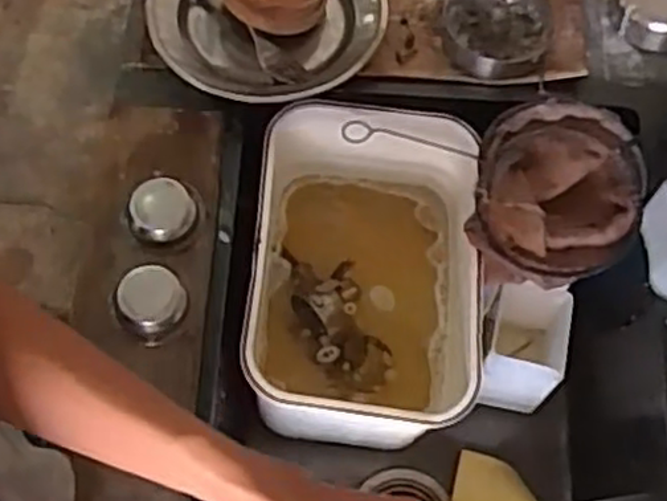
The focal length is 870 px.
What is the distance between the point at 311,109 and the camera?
788 mm

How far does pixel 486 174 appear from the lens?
0.759 m

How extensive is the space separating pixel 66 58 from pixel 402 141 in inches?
59.82

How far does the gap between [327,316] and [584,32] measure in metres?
0.361

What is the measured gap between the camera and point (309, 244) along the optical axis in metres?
0.920

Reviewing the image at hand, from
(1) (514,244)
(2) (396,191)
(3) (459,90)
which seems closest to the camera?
(1) (514,244)

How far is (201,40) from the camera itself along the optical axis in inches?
32.48

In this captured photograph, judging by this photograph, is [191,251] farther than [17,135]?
No

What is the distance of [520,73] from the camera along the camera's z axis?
0.794 meters

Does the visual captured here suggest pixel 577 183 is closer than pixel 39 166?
Yes

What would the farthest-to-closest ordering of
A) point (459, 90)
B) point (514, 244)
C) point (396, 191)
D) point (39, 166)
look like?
point (39, 166), point (396, 191), point (459, 90), point (514, 244)

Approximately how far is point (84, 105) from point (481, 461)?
4.718ft

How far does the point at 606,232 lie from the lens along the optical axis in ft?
2.403

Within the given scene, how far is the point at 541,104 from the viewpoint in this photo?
78.4 centimetres

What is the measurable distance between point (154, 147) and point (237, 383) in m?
0.225

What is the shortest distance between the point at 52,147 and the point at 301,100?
127.0cm

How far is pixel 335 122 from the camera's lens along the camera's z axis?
790 millimetres

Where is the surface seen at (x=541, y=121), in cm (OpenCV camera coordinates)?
(18.3, -11.4, 78.0)

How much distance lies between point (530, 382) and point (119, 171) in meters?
0.405

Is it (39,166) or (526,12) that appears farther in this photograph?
(39,166)

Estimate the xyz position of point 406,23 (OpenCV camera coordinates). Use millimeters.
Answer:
(69, -215, 832)

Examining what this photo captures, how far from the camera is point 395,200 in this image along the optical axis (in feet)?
2.980

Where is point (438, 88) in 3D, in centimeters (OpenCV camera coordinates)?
(9.5, -14.8, 80.1)
